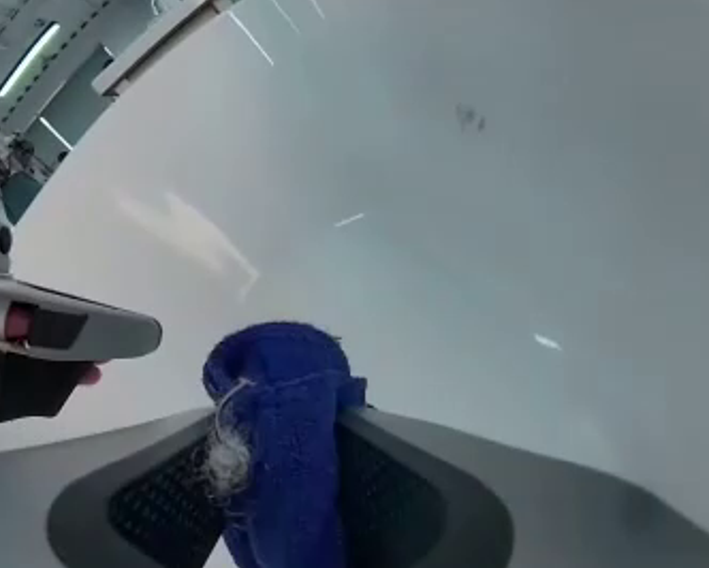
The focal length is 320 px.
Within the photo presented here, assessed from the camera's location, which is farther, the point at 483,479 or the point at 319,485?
the point at 319,485

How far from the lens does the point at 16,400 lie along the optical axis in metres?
0.124

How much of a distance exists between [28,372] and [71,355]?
0.138ft

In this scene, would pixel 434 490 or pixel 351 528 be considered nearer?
pixel 434 490

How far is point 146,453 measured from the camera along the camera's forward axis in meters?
0.064

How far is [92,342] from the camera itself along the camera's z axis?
0.138 meters

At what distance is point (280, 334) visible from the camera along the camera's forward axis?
10.2 cm

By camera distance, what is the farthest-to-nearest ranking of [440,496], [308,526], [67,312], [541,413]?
[541,413]
[67,312]
[308,526]
[440,496]

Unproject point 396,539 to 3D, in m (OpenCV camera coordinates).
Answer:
(0.014, 0.068, 0.077)

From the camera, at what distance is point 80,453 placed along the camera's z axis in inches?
2.19

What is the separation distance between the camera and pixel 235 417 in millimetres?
91

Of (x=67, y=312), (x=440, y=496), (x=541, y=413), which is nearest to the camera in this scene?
(x=440, y=496)

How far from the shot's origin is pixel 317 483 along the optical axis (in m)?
0.090

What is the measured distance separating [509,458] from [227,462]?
0.075 metres

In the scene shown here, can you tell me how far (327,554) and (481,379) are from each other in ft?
1.000

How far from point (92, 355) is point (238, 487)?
0.396 ft

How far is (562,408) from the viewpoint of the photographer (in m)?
0.282

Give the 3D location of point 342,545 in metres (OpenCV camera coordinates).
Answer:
(0.000, 0.084, 0.091)

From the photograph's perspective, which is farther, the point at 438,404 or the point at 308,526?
the point at 438,404

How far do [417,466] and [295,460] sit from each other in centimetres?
3.7

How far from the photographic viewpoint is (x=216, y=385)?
10.0cm

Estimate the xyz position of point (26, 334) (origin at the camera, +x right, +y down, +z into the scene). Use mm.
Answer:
(-158, 30, 109)

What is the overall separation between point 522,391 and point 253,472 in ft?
1.022
